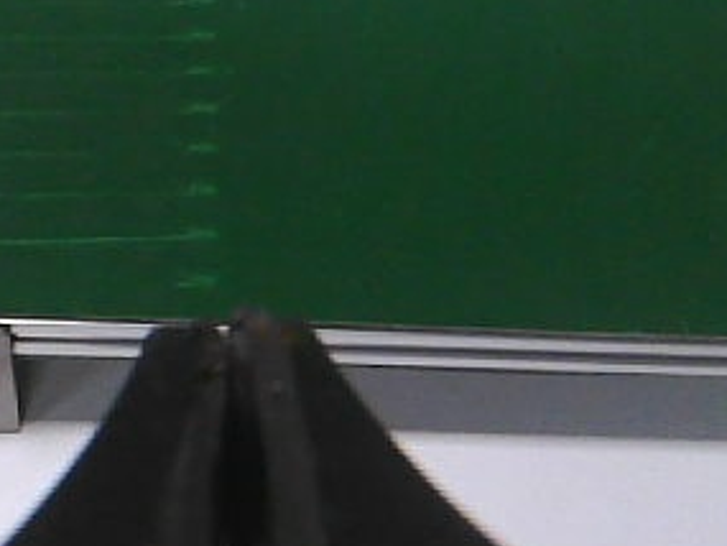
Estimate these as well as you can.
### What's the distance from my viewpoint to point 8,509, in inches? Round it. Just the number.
15

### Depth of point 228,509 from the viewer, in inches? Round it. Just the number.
4

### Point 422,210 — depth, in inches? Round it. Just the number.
14

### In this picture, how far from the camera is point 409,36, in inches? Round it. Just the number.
16

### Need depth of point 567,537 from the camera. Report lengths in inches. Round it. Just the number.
16

